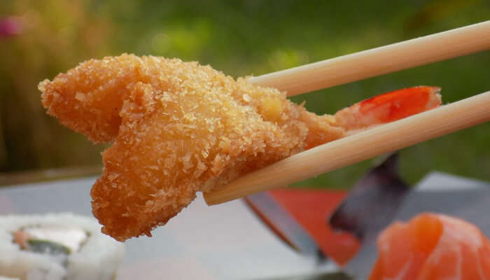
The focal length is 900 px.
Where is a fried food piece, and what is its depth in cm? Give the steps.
Position in the image: (173, 132)
Edge pixels: (50, 113), (344, 132)
Span in the image = √((344 - 50)² + (132 - 113)²) = 295 px
Physical span ≈ 7.3 cm
Depth = focal length × physical span / span in the image = 900 × 7.3 / 295 = 22.3 cm
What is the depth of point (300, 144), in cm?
24.1
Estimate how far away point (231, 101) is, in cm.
23.0
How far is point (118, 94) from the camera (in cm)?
22.6
